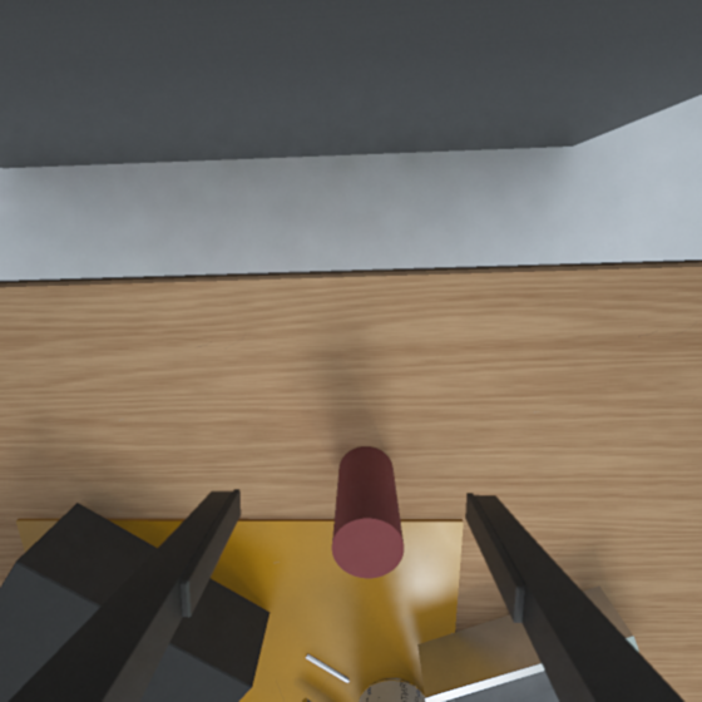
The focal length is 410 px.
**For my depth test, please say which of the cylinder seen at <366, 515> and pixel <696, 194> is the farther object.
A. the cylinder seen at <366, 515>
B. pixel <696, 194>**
B

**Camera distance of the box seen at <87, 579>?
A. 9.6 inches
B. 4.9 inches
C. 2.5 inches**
A

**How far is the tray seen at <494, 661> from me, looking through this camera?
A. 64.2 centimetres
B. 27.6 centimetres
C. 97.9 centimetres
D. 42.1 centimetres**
B

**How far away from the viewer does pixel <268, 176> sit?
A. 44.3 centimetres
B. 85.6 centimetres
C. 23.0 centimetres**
B

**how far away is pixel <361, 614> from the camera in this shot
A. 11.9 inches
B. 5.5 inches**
A

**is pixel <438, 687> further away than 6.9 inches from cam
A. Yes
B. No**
A

